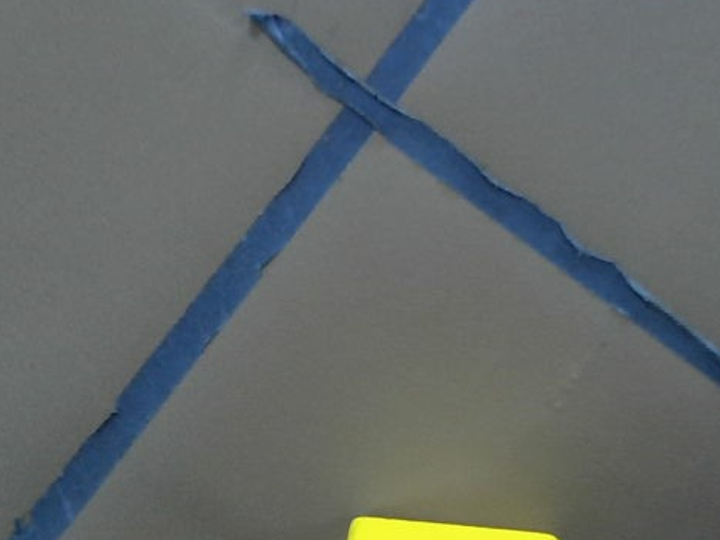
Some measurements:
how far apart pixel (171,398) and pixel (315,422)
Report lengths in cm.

~3.6 centimeters

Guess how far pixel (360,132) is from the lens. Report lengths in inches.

Looks like 7.0 inches.

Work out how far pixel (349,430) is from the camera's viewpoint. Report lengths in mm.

The depth is 176 millimeters.

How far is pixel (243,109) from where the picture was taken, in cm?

18.0 centimeters or so.

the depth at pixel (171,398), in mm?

The depth is 178 millimeters.

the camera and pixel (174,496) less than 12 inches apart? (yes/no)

Yes

